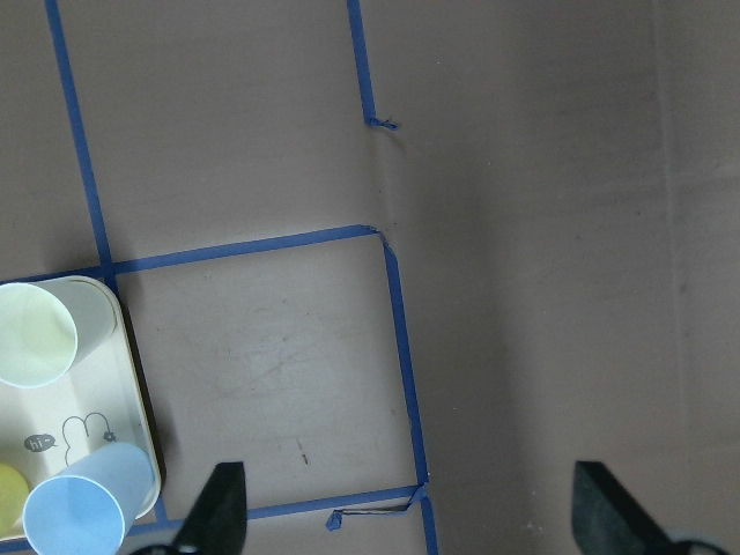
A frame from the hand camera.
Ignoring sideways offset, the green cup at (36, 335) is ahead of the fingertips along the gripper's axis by 0.289 m.
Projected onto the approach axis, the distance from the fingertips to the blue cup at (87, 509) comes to 0.273 m.
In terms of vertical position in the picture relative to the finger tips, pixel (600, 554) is further down.
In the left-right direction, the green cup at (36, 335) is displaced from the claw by 0.299 m left.
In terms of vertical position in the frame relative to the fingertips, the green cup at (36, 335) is further up.
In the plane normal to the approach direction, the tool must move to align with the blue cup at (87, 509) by 0.257 m left and 0.169 m down.
